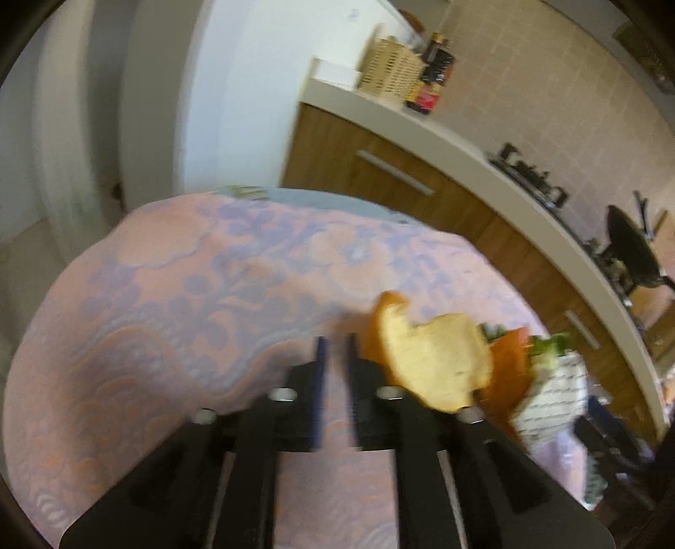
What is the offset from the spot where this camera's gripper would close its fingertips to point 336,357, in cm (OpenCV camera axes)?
(0.0, 1.7, 3.6)

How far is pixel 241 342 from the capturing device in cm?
15.1

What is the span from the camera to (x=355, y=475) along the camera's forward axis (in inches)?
4.66

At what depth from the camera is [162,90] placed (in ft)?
0.74

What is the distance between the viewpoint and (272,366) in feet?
0.49

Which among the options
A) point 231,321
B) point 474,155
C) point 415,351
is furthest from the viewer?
point 474,155

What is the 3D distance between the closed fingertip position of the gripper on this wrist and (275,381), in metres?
0.05

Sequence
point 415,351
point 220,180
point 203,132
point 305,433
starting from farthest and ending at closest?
1. point 220,180
2. point 203,132
3. point 415,351
4. point 305,433

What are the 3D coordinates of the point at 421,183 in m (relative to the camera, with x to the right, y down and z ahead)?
(0.138, -0.158, 0.392)

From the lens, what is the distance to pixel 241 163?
394 millimetres

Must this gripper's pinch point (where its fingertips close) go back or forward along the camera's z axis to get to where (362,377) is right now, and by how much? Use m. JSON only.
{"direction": "back", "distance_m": 0.036}

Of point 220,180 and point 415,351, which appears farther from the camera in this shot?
point 220,180

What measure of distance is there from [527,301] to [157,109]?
0.70 metres

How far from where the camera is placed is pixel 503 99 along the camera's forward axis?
59.0 centimetres

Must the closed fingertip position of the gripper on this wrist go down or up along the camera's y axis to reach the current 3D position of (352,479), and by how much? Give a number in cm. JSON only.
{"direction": "down", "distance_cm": 8.0}

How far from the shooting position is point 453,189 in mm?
369

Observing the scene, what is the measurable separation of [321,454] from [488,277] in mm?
295

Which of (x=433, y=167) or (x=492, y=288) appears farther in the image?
(x=433, y=167)

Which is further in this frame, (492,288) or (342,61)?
(342,61)

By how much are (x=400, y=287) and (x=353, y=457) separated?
0.496ft

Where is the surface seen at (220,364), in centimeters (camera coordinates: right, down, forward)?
(-6.9, 5.0, 13.7)

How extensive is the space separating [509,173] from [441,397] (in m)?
0.42

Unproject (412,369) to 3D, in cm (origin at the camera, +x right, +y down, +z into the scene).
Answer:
(5.2, 6.2, 16.6)

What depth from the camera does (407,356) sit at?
0.569 ft

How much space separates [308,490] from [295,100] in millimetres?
529

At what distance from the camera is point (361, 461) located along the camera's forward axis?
0.12m

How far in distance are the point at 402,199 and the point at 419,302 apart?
258 mm
